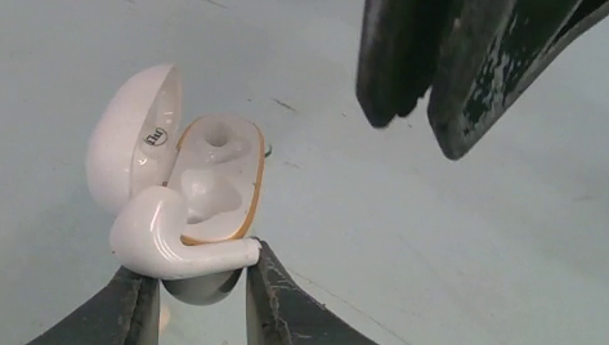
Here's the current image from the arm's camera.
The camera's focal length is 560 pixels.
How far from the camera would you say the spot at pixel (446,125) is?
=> 8.9 cm
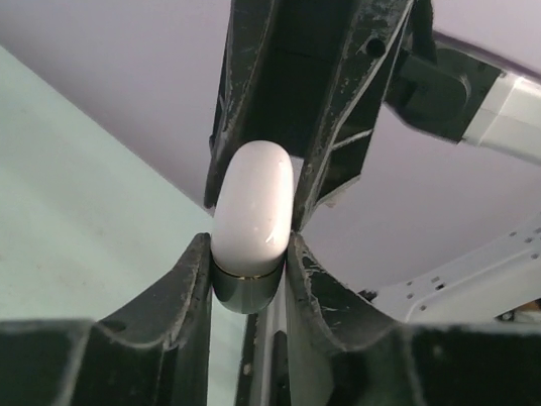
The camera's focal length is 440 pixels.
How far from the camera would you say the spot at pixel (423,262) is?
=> 77.8 cm
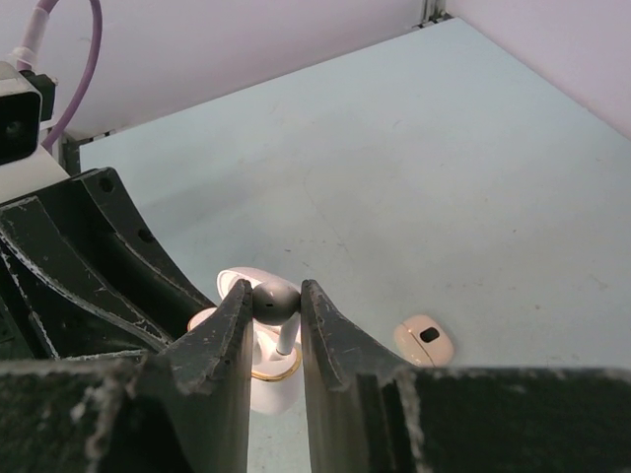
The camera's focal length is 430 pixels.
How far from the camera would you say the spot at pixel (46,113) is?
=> 19.9 cm
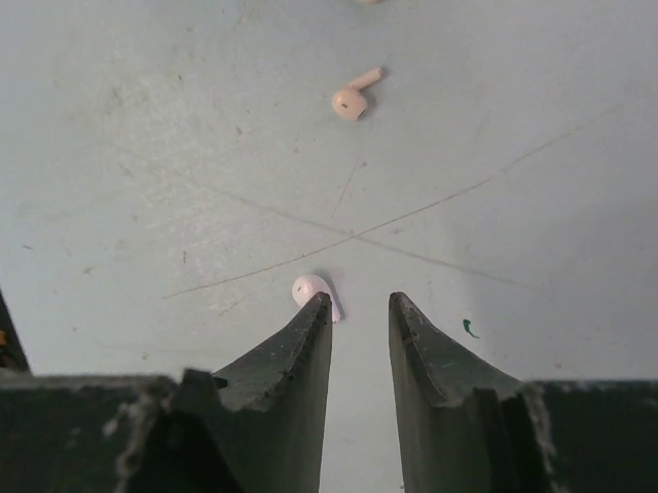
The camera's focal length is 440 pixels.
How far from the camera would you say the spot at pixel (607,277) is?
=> 21.9 cm
